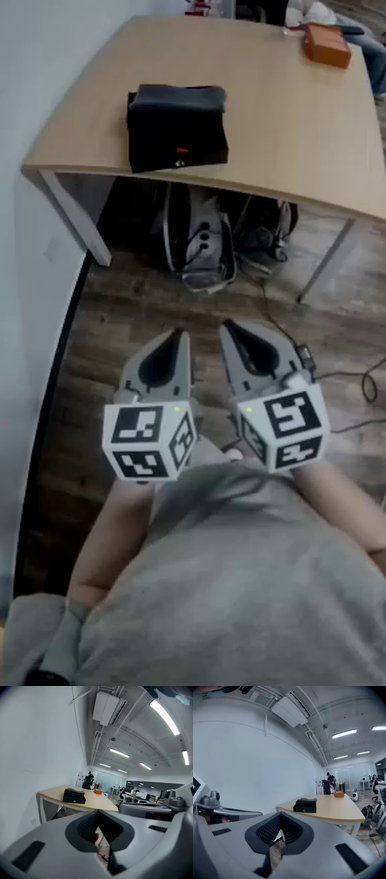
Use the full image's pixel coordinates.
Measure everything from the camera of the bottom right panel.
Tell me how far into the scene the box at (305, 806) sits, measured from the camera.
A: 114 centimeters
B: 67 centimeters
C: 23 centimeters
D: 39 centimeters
B
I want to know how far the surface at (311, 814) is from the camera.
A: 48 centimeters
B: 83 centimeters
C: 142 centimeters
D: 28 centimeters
A
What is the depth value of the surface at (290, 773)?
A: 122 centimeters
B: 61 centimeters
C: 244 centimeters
A
